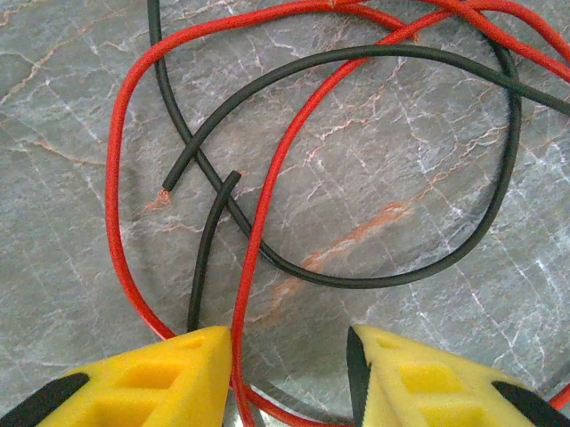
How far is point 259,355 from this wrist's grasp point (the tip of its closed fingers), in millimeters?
19

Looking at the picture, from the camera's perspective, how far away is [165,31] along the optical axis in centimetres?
10.5

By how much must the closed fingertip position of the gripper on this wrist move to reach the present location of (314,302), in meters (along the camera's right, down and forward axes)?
(0.010, -0.007, 0.017)

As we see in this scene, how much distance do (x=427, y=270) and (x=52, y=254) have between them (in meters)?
0.112

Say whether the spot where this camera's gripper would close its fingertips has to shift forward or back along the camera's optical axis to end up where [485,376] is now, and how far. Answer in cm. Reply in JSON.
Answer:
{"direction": "back", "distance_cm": 3.0}

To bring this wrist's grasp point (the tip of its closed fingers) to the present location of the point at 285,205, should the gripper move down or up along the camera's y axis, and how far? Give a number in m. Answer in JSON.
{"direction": "up", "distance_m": 0.038}

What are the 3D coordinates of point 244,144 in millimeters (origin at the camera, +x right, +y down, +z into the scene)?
(-11, -22, 108)

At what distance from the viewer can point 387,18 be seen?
111 mm

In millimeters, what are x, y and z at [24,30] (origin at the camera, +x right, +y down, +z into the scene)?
(-74, -53, 100)

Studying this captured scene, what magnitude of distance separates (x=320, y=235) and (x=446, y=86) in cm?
6.6

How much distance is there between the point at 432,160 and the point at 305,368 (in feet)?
0.261

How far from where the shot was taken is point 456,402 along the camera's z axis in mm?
57

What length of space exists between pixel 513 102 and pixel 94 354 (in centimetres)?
15.7

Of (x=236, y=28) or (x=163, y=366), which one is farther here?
(x=236, y=28)

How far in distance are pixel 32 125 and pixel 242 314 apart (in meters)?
0.082

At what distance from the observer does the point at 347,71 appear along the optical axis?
110 millimetres

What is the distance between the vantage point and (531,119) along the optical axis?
4.73 inches

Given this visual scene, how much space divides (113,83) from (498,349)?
151mm

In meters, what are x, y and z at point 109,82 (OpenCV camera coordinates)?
(-0.051, -0.039, 0.103)

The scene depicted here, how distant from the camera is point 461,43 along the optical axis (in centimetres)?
11.7

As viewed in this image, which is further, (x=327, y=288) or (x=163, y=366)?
(x=327, y=288)

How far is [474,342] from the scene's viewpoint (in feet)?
0.386

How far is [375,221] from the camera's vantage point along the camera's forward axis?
0.113 meters

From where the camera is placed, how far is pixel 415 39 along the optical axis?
0.115 m
